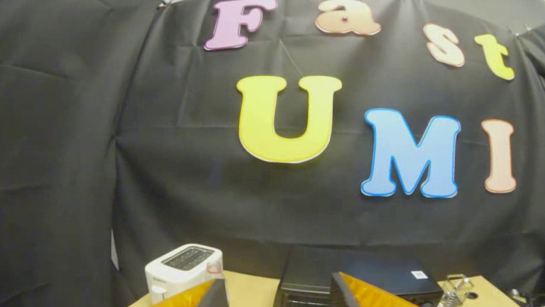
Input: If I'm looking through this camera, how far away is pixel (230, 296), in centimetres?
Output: The camera is 57.5 centimetres from pixel (230, 296).
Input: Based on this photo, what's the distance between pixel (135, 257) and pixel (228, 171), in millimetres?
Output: Approximately 636 millimetres.
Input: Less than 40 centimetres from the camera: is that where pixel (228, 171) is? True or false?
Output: False.
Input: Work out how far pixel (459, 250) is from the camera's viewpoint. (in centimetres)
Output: Roughly 59.2 centimetres.
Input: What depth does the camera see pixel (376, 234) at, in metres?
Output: 0.663 metres.
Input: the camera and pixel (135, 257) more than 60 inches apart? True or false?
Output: False.
